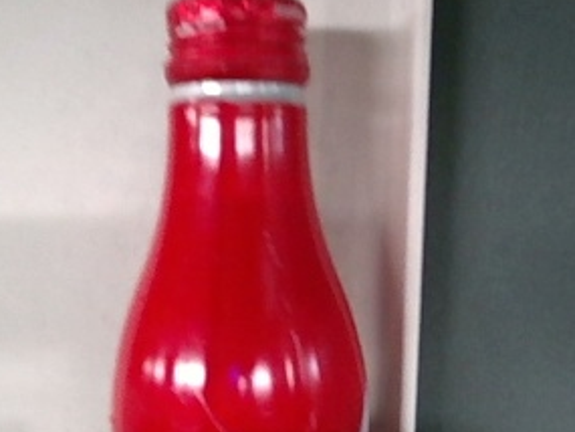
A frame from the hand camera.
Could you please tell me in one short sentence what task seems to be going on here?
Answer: The camera seems to be viewing an item up close, perhaps to pick it up, though the task isn't clear from this photo alone.
Find the depth of the bottle @ 245,398. Report lengths in centimetres. Leave out the unit.
Answer: 14.9
What depth does the camera see point 384,142 at in centimetres? Leave out the unit.
Answer: 18.7
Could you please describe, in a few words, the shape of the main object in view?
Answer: Narrow neck widening into a rounded body
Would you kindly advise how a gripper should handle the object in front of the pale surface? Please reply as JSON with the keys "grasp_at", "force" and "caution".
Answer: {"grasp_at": "the neck, just below the cap", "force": "gentle but firm", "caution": "the surface looks glossy and may be slippery, so keep it steady while lifting"}
